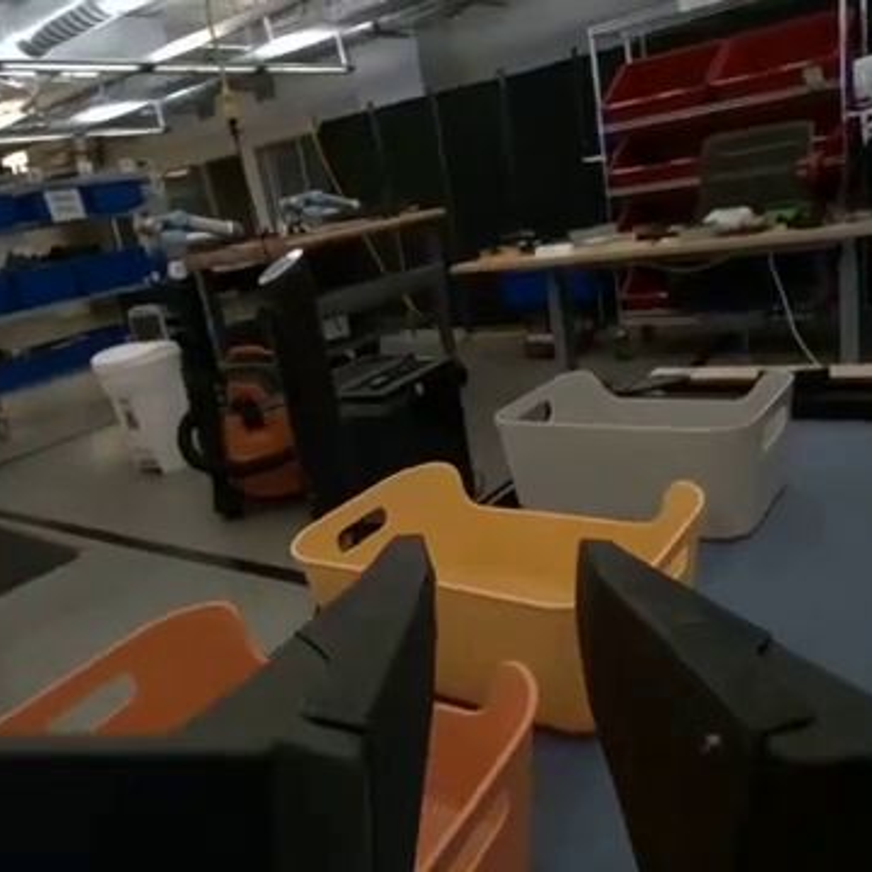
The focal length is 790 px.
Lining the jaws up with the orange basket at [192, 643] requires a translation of 133 millimetres to the left and 165 millimetres down.
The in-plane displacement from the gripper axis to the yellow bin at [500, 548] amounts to 25 millimetres to the right and 180 millimetres down.
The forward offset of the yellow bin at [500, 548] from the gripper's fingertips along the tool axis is 355 millimetres.
